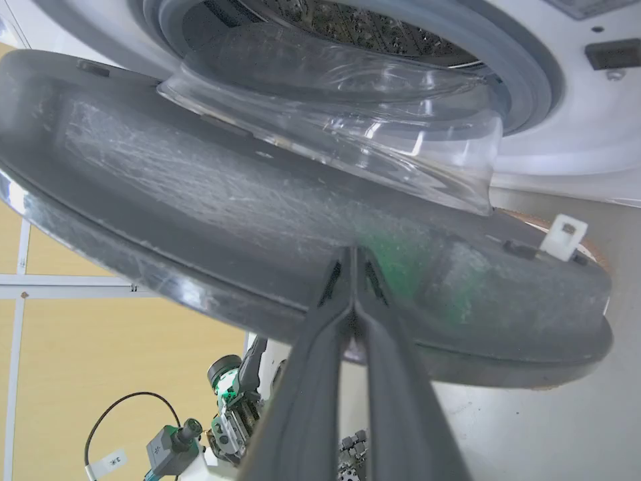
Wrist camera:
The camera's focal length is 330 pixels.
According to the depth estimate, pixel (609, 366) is 477 millimeters from the camera.
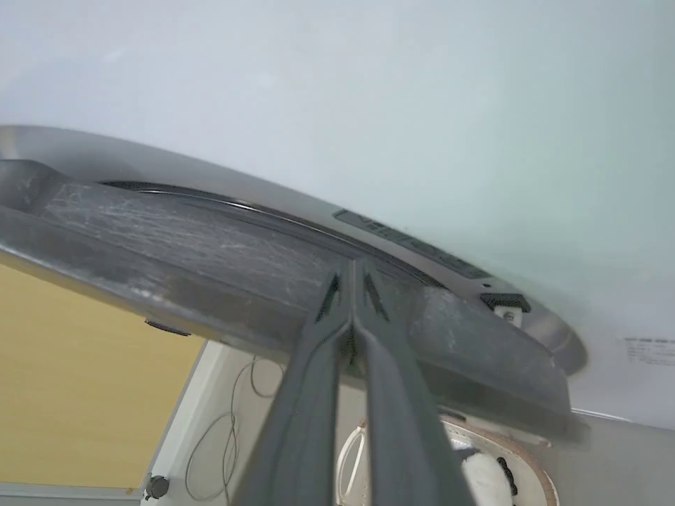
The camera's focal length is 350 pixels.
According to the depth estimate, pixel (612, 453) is 473 millimeters from the camera.
